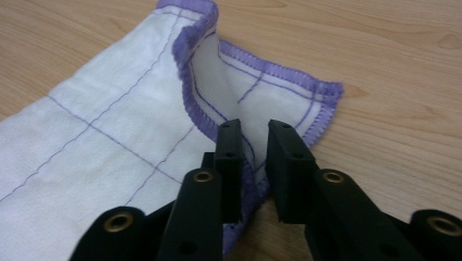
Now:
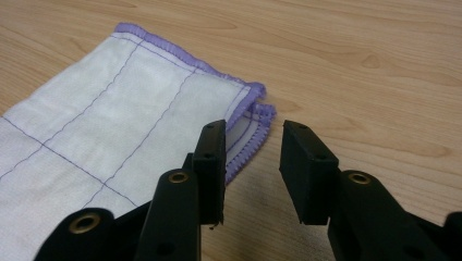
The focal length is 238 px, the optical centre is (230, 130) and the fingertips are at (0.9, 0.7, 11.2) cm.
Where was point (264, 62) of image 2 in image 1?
[319, 43]
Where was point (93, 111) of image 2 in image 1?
[139, 91]
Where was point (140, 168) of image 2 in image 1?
[194, 152]
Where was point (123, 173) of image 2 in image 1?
[176, 157]
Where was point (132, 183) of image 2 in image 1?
[186, 168]
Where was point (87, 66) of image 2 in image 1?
[130, 44]
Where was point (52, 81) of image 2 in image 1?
[95, 59]
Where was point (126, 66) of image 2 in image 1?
[170, 43]
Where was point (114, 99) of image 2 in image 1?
[161, 78]
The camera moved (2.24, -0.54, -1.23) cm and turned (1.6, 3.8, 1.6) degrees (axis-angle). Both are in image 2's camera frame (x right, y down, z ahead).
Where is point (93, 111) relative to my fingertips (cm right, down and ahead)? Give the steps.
Same point in image 1: (139, 91)
Lens distortion: small
Corrected for the turn = (139, 91) rotated by (-1.6, -3.8, -1.6) degrees = (120, 100)
Parallax in x = 120 - 93 = 27 px
Pixels from centre = 120 - 230 = -110 px
Depth = (focal length · move right - pixels from centre · move ahead) / parallax = (238 · 2.24 - (-110) · (-1.23)) / 27 = (533.12 - 135.3) / 27 = 397.82 / 27 = 14.7 cm
Right of the camera = (x - centre x) · depth / focal length = (93 - 230) · 14.7 / 238 = -8.5 cm
Down from the camera = (y - centre y) · depth / focal length = (111 - 130) · 14.7 / 238 = -1.2 cm
Offset = (right, down, depth) - fingertips = (-8.5, -1.2, 14.7) - (0.9, 0.7, 11.2) = (-9.4, -1.9, 3.5) cm
Would the fingertips close on that exact spot? no
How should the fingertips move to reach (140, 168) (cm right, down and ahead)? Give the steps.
Same point in image 1: (194, 152)
Lens distortion: small
Corrected for the turn = (194, 152) rotated by (-1.6, -3.8, -1.6) degrees = (178, 160)
Parallax in x = 178 - 140 = 38 px
Pixels from centre = 178 - 230 = -52 px
Depth = (focal length · move right - pixels from centre · move ahead) / parallax = (238 · 2.24 - (-52) · (-1.23)) / 38 = (533.12 - 63.96) / 38 = 469.16 / 38 = 12.3 cm
Right of the camera = (x - centre x) · depth / focal length = (140 - 230) · 12.3 / 238 = -4.7 cm
Down from the camera = (y - centre y) · depth / focal length = (168 - 130) · 12.3 / 238 = 2.0 cm
Offset = (right, down, depth) - fingertips = (-4.7, 2.0, 12.3) - (0.9, 0.7, 11.2) = (-5.6, 1.3, 1.1) cm
Would the fingertips close on that exact spot? no
